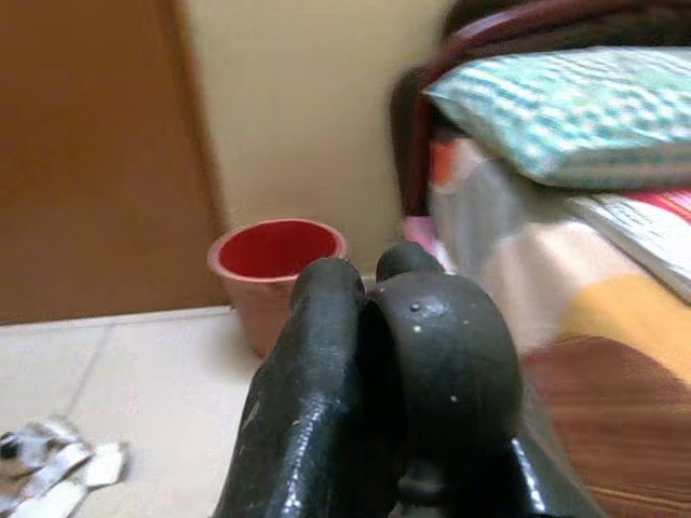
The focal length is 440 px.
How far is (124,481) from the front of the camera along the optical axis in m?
0.846

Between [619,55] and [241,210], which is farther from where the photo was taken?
[241,210]

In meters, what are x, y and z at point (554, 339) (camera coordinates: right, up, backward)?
(0.228, -0.098, -0.481)

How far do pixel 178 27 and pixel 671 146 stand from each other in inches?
33.92

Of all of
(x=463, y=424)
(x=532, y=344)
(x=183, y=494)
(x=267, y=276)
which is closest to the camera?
(x=463, y=424)

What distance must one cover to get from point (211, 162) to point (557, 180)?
0.757 metres

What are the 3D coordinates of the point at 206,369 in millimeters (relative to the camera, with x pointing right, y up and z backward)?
(-340, -290, -1067)

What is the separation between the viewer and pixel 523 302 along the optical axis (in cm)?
54.1

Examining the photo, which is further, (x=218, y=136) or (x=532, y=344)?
(x=218, y=136)

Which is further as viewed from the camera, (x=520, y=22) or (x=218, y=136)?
(x=218, y=136)

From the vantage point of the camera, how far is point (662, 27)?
87.4cm

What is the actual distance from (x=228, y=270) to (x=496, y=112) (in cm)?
67.5

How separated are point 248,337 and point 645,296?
2.705 feet

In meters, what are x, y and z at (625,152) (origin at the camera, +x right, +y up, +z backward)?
(0.336, 0.117, -0.529)

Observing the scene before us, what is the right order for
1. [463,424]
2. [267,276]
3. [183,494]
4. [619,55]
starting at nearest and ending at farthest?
[463,424] → [619,55] → [183,494] → [267,276]

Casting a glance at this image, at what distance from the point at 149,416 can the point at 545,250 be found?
2.893 ft

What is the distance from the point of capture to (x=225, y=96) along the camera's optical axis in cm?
94.3

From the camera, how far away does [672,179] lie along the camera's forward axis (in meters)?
0.563

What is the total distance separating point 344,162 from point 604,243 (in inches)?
25.81

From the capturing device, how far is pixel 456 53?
0.826 m

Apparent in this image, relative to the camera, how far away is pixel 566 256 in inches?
19.39

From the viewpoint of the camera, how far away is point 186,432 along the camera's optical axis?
928 millimetres

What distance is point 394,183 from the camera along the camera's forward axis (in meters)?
1.079
